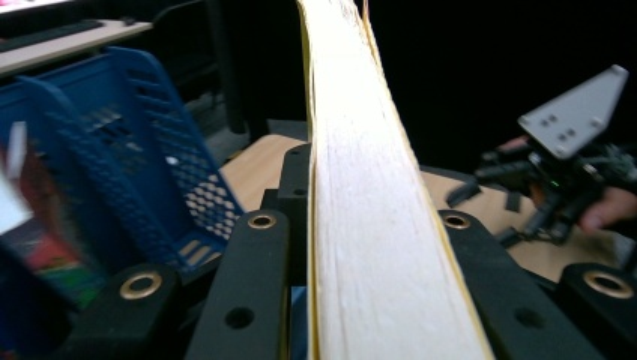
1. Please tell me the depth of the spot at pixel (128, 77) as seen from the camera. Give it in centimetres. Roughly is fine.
around 34 centimetres
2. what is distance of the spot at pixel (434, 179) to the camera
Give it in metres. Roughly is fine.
around 0.54 metres
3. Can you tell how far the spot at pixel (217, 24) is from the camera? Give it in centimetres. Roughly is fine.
around 135 centimetres
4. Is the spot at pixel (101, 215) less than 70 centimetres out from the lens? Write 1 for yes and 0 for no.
1
